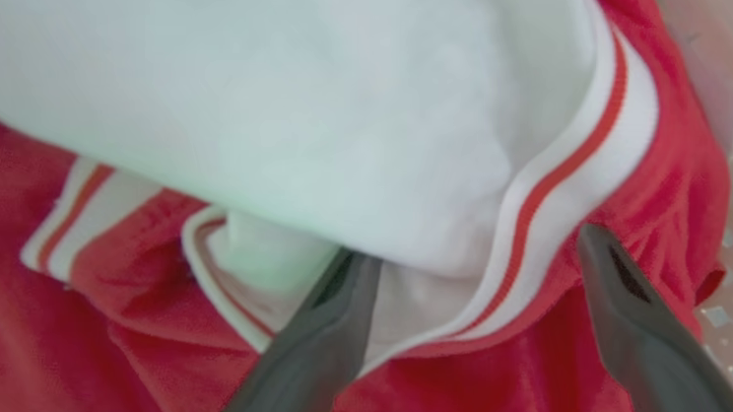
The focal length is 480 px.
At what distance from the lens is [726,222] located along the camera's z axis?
0.117 meters

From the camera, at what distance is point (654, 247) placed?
0.098 meters

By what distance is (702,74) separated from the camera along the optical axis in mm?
101

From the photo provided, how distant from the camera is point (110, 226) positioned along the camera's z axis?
0.358ft

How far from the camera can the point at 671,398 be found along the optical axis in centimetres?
6.2

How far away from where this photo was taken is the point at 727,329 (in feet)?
0.386

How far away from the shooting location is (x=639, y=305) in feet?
0.245

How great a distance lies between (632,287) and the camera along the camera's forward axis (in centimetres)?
8.0
